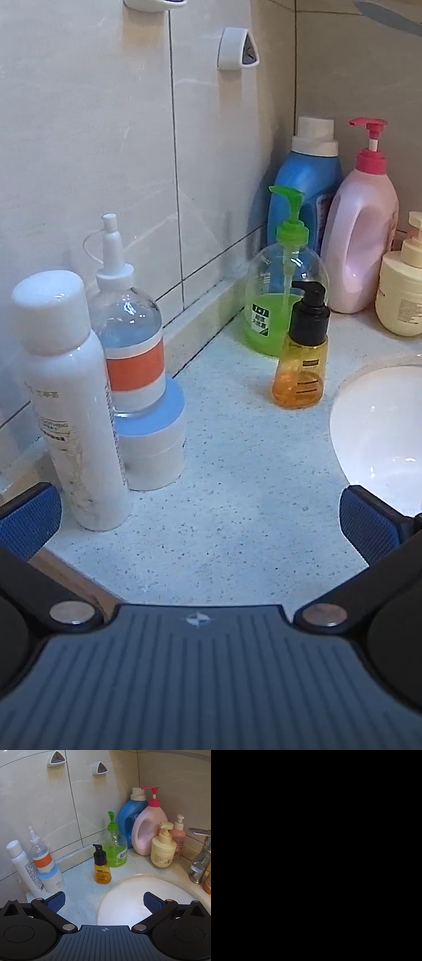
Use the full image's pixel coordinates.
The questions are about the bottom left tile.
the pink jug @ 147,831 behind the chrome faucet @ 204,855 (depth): 14 cm
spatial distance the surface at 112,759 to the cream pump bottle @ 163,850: 34 cm
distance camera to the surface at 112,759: 31 cm
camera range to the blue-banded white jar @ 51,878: 29 cm
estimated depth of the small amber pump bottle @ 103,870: 31 cm
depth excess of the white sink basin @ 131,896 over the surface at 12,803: 12 cm
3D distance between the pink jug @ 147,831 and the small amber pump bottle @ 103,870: 18 cm
